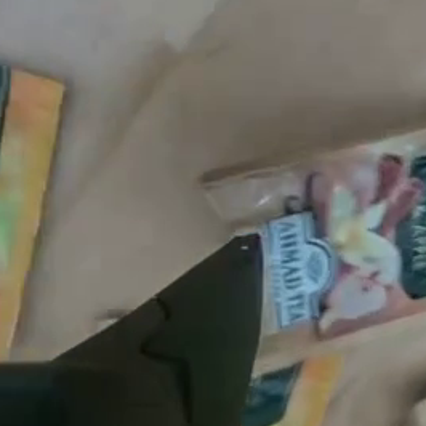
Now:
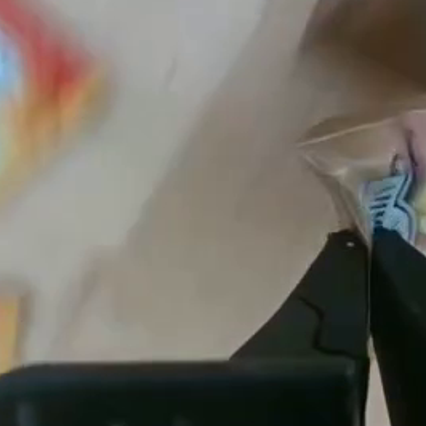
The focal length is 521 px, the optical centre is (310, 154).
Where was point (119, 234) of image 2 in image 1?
[186, 30]
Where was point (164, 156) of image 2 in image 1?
out of view
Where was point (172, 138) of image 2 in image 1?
out of view
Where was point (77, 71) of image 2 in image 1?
out of view
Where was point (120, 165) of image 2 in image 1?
out of view
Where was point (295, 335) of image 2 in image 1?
on the gripper
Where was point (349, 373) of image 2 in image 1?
on the gripper
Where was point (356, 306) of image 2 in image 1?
on the gripper
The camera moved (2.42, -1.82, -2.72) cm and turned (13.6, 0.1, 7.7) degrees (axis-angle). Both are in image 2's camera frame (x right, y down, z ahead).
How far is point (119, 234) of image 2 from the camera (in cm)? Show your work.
Same point in image 1: (186, 30)
Lens distortion: small
With the camera's turn undone = (186, 30) rotated by (-13.6, -0.1, -7.7) degrees = (181, 173)
Disparity in x = 181 - 119 = 62 px
Pixels from centre = 181 - 310 = -129 px
Depth = (focal length × move right - pixels from centre × move ahead) / disparity = (521 × 2.42 - (-129) × (-2.72)) / 62 = (1260.82 - 350.88) / 62 = 909.94 / 62 = 14.7 cm
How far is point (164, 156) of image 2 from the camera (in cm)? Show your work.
Same point in image 1: out of view, so can't triangulate
Depth by eye ≈ 14.7 cm
